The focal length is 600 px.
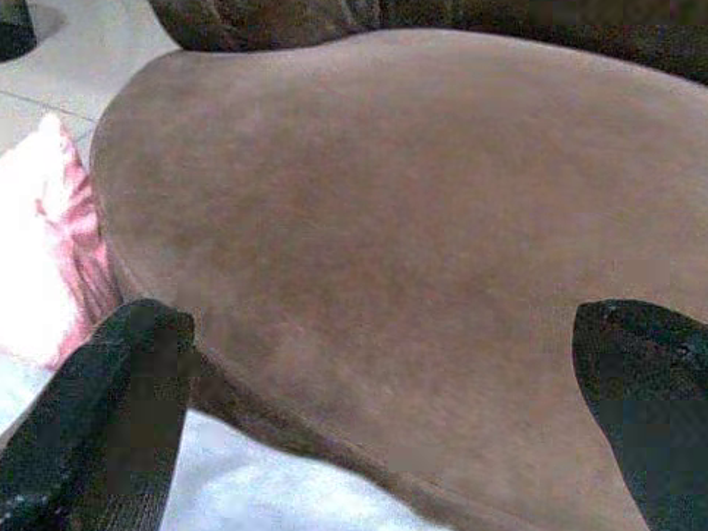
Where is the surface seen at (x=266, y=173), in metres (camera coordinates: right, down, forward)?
(-0.057, -0.059, 0.387)

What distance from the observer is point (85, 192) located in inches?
19.56

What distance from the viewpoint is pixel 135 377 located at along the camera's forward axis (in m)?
0.073

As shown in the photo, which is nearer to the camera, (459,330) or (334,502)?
(334,502)

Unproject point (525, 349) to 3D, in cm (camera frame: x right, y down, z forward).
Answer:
(8.6, 4.2, 29.9)

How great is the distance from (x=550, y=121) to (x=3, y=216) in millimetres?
409

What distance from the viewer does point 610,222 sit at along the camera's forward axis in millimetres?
360

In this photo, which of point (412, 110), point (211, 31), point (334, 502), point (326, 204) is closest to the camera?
point (334, 502)

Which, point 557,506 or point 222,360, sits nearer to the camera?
point 557,506

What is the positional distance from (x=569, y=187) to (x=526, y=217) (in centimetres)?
4.7

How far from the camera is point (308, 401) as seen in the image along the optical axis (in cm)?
30.7

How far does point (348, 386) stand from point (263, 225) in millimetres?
115

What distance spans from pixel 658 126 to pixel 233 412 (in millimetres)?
380

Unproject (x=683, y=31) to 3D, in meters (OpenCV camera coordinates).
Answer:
(0.308, -0.218, 0.565)

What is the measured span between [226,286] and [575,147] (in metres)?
0.258

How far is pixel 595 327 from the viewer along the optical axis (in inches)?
3.84

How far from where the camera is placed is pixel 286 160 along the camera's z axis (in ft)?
1.291

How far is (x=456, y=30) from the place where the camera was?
64.9cm

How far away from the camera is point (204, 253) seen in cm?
35.7

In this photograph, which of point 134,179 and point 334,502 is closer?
point 334,502

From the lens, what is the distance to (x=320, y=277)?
0.331m

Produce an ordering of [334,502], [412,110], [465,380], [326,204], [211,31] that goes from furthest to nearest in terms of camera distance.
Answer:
1. [211,31]
2. [412,110]
3. [326,204]
4. [465,380]
5. [334,502]

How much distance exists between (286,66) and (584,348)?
455 mm
